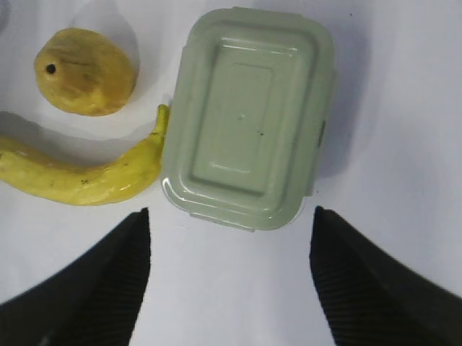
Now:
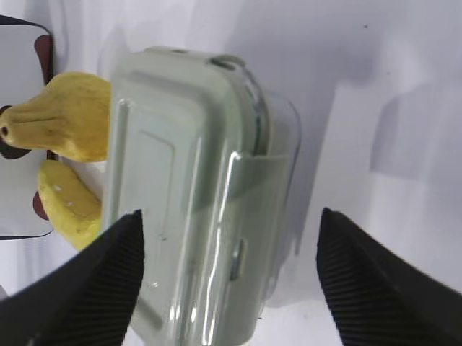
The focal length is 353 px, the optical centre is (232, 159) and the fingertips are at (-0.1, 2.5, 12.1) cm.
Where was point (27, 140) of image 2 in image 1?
[69, 82]
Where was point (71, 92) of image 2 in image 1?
[94, 44]
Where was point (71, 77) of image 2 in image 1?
[85, 32]
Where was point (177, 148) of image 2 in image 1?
[277, 70]
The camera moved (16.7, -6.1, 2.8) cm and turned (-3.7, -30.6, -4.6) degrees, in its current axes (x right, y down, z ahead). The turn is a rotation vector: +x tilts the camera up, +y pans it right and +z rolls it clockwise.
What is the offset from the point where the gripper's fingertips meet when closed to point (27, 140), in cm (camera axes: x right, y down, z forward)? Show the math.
Same point in image 1: (69, 82)
Lens distortion: small
Corrected for the turn = (69, 82) rotated by (3.7, 30.6, 4.6) degrees = (274, 60)
Shift in x = 274 - 27 = 247 px
Pixels from centre = 274 - 232 = 42 px
Depth = (focal length * move right - pixels from centre * move ahead) / shift = (353 * 16.7 - 42 * 2.8) / 247 = (5895.1 - 117.6) / 247 = 5777.5 / 247 = 23.4 cm
Right of the camera: about -13.4 cm
Down from the camera: about -1.2 cm
Offset = (right, down, depth) - fingertips = (-13.4, -1.2, 23.4) - (-0.1, 2.5, 12.1) = (-13.3, -3.7, 11.3) cm
Between the fingers? no
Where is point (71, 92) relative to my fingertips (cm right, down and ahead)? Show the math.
Same point in image 1: (94, 44)
Lens distortion: small
Corrected for the turn = (94, 44) rotated by (3.7, 30.6, 4.6) degrees = (299, 22)
Shift in x = 299 - 71 = 228 px
Pixels from centre = 299 - 232 = 67 px
Depth = (focal length * move right - pixels from centre * move ahead) / shift = (353 * 16.7 - 67 * 2.8) / 228 = (5895.1 - 187.6) / 228 = 5707.5 / 228 = 25.0 cm
Right of the camera = (x - centre x) * depth / focal length = (71 - 232) * 25.0 / 353 = -11.4 cm
Down from the camera = (y - centre y) * depth / focal length = (92 - 159) * 25.0 / 353 = -4.7 cm
Offset = (right, down, depth) - fingertips = (-11.4, -4.7, 25.0) - (-0.1, 2.5, 12.1) = (-11.3, -7.2, 12.9) cm
Between the fingers? no
